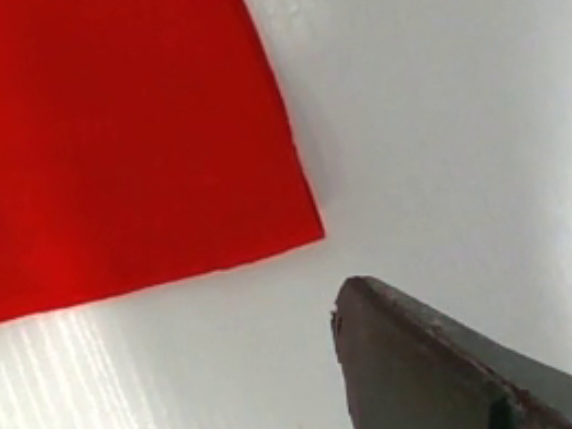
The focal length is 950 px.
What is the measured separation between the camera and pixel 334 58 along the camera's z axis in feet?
0.714

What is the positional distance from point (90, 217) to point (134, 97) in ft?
0.103

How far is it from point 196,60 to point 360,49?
0.036 m

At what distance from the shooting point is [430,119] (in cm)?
21.9

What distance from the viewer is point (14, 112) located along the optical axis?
225 mm

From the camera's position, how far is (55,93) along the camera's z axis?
0.223m

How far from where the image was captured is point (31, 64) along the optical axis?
222 mm

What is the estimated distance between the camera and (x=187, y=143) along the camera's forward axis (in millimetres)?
223

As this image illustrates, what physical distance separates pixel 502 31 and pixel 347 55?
0.032m

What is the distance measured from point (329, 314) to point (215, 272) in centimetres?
2.8

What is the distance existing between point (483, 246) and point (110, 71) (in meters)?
0.093

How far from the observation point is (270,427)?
9.27 inches

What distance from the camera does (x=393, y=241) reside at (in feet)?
0.737

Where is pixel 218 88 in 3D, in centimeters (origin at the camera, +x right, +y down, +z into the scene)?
(-1.6, -2.9, 22.0)

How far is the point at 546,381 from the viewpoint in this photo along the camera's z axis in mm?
108

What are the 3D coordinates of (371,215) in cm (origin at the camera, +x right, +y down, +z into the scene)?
(1.8, 0.0, 22.4)

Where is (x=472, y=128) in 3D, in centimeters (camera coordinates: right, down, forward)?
(3.9, -1.9, 21.8)
